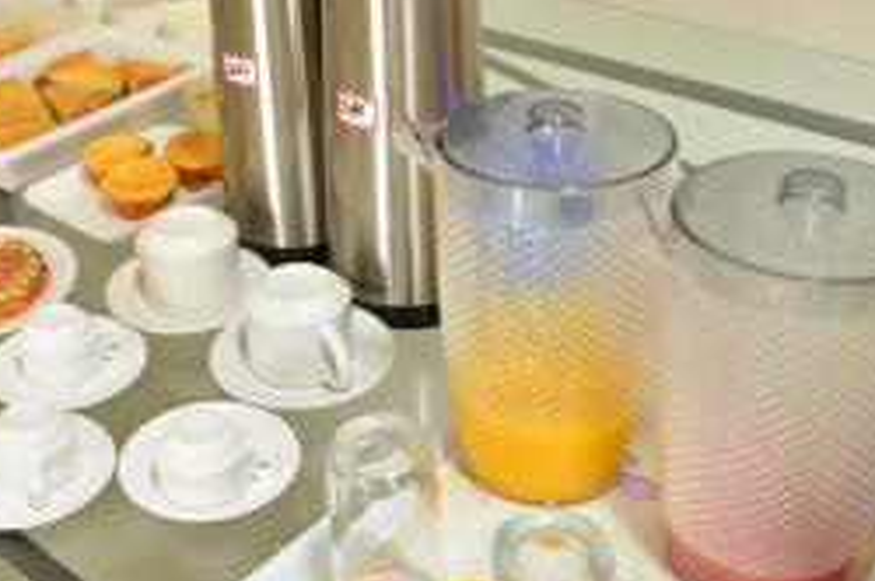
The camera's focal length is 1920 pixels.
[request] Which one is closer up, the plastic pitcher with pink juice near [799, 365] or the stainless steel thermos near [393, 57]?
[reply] the plastic pitcher with pink juice
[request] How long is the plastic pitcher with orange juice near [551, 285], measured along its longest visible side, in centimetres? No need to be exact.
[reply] 23 centimetres
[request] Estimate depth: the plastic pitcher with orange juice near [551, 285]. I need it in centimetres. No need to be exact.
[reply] 107 centimetres
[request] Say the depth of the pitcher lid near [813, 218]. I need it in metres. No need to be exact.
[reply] 0.98 metres
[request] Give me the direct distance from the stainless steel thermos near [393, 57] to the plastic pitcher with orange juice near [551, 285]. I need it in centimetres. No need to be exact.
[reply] 23 centimetres
